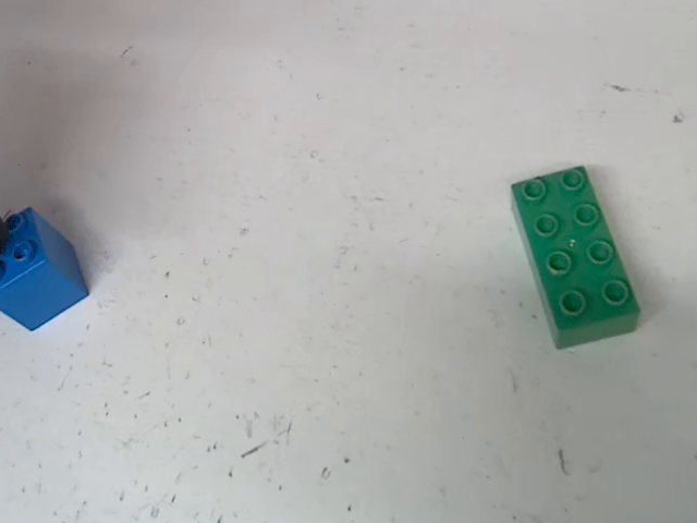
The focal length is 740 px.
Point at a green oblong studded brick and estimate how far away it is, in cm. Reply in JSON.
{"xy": [574, 257], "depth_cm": 29.1}
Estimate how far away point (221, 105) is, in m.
0.397
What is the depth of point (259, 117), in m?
0.387
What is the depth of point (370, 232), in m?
0.339
